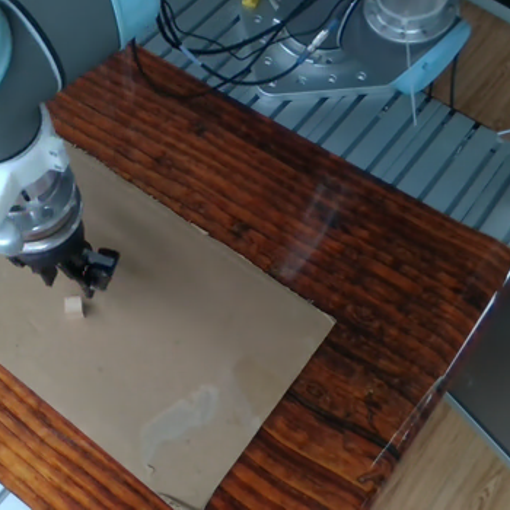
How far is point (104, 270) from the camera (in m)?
0.660
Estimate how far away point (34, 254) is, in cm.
61.4
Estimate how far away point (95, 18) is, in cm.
45.8
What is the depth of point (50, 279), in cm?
76.3
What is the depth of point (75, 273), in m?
0.688
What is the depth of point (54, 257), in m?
0.626
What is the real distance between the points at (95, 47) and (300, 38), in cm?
59.5
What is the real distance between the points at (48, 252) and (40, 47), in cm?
21.9
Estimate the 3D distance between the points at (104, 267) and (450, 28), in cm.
52.8
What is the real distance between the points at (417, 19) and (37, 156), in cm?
52.7
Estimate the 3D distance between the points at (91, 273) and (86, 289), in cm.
2.2
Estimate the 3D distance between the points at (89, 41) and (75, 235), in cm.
21.5
